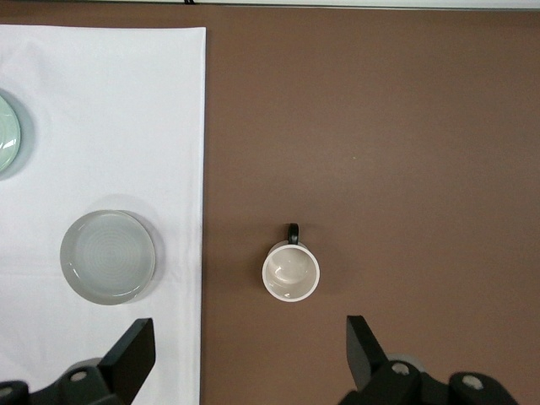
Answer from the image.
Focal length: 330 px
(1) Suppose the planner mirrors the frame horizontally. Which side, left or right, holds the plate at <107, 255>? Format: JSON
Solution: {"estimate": "right"}
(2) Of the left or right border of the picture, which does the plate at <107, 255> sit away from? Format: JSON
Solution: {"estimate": "right"}
